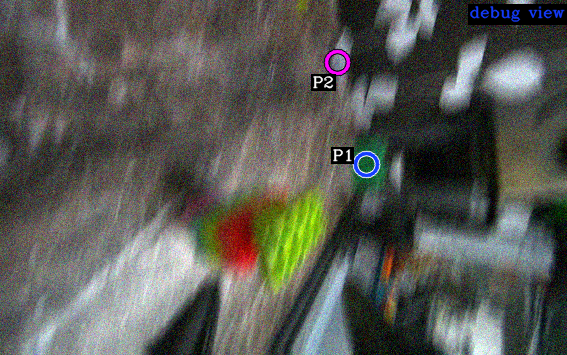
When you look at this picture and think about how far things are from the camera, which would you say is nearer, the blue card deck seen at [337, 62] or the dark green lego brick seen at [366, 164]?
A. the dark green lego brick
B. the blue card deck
A. the dark green lego brick
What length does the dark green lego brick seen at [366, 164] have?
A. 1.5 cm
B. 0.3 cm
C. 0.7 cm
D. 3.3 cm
D. 3.3 cm
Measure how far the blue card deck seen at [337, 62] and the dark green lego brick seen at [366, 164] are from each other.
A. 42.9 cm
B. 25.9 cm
A. 42.9 cm
